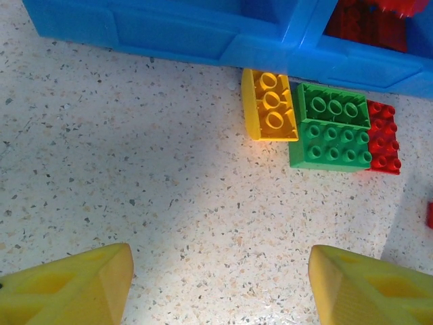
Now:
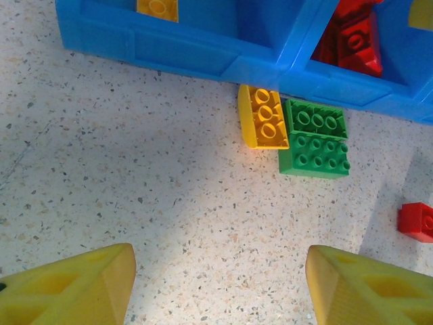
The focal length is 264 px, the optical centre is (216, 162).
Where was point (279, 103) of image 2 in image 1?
[287, 88]
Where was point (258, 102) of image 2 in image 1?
[264, 88]
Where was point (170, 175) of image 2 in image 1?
[165, 173]
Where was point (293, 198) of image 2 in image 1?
[306, 194]
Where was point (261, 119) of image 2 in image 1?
[266, 107]
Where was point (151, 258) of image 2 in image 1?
[145, 266]
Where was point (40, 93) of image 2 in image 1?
[20, 87]
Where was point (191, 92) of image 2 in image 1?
[189, 79]
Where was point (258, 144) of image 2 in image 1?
[262, 136]
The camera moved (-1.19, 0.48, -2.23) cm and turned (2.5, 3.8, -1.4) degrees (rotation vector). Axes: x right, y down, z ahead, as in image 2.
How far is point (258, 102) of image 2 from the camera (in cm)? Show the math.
Same point in image 1: (264, 88)
Lens distortion: small
With the camera's turn undone = (264, 88) rotated by (-2.5, -3.8, 1.4) degrees = (247, 102)
Shift in x = 247 - 258 = -11 px
Pixels from centre = 247 - 216 = 31 px
Depth = (focal length * move right - pixels from centre * move ahead) / shift = (264 * (-1.19) - 31 * (-2.23)) / (-11) = (-314.16 - (-69.13)) / (-11) = -245.03 / (-11) = 22.3 cm
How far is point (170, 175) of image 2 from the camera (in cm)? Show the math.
Same point in image 1: (165, 173)
Lens distortion: small
With the camera's turn undone = (165, 173) rotated by (-2.5, -3.8, 1.4) degrees = (146, 183)
Shift in x = 146 - 170 = -24 px
Pixels from centre = 146 - 216 = -70 px
Depth = (focal length * move right - pixels from centre * move ahead) / shift = (264 * (-1.19) - (-70) * (-2.23)) / (-24) = (-314.16 - 156.1) / (-24) = -470.26 / (-24) = 19.6 cm
